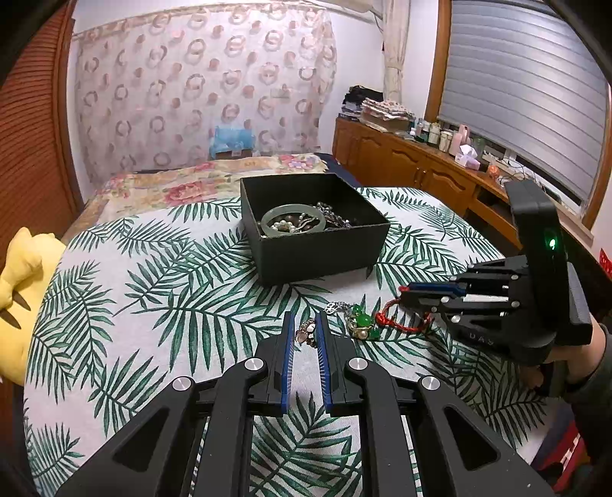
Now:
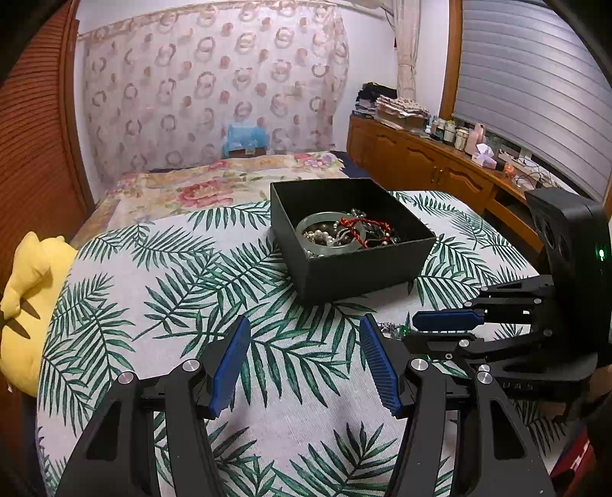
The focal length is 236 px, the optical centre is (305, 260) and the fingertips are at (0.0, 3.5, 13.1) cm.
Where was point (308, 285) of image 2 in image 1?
[263, 265]
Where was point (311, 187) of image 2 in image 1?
[276, 181]
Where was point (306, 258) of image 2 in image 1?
[260, 239]
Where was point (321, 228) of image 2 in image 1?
[286, 219]
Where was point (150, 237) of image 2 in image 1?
[134, 228]
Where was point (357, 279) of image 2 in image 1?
[311, 261]
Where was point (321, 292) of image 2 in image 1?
[276, 273]
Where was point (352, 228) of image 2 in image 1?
[315, 219]
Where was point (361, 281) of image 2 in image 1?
[316, 264]
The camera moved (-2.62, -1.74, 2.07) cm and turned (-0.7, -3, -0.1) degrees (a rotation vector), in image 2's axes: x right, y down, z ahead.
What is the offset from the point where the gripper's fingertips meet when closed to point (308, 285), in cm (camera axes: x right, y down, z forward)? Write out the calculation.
Match in image 1: (263, 265)
Lens distortion: small
Corrected for the turn = (263, 265) rotated by (0.7, 3, 0.1) degrees = (276, 262)
Parallax in x = 276 − 308 = -32 px
Pixels from centre = 276 − 305 = -29 px
Depth = (focal length × move right − pixels from centre × move ahead) ÷ parallax = (236 × (-2.62) − (-29) × 2.07) ÷ (-32) = (-618.32 − (-60.03)) ÷ (-32) = -558.29 ÷ (-32) = 17.4 cm
Right of the camera = (x − centre x) × depth ÷ focal length = (308 − 305) × 17.4 ÷ 236 = 0.2 cm
Down from the camera = (y − centre y) × depth ÷ focal length = (285 − 260) × 17.4 ÷ 236 = 1.8 cm
From the fingertips = (right, down, depth) − fingertips = (0.2, 1.8, 17.4) − (0.0, 3.5, 13.1) = (0.2, -1.7, 4.3) cm
Between the fingers? no
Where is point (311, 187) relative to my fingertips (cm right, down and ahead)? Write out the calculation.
Match in image 1: (276, 181)
Lens distortion: too large to triangulate
Depth ≈ 25.9 cm
Right of the camera ≈ 0.6 cm
Down from the camera ≈ -8.3 cm
From the fingertips = (right, down, depth) − fingertips = (0.6, -8.3, 25.9) − (0.0, 3.5, 13.1) = (0.6, -11.8, 12.8) cm
Between the fingers? no
